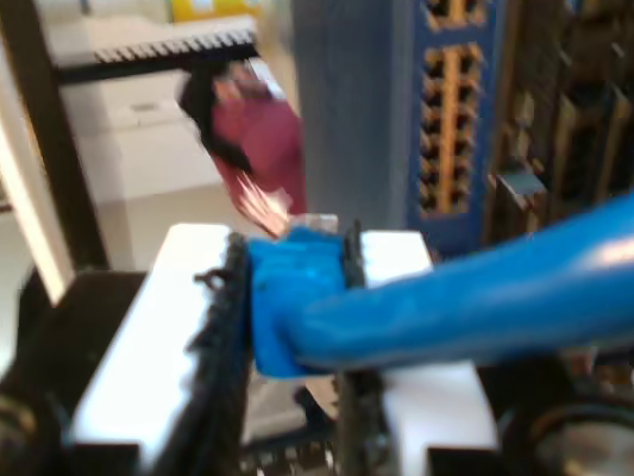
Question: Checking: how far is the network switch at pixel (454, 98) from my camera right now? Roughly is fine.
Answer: Roughly 34 centimetres.

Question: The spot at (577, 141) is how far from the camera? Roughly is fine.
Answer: Roughly 35 centimetres.

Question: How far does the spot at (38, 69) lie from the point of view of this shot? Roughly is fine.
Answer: Roughly 25 centimetres.

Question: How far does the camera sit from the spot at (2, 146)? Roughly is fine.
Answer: Roughly 24 centimetres.

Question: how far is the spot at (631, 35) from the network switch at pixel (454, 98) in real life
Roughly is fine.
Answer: Roughly 8 centimetres.

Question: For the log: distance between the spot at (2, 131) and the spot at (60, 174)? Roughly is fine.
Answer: Roughly 3 centimetres.

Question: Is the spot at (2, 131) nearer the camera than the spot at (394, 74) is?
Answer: Yes.

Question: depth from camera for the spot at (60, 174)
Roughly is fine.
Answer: Roughly 26 centimetres.

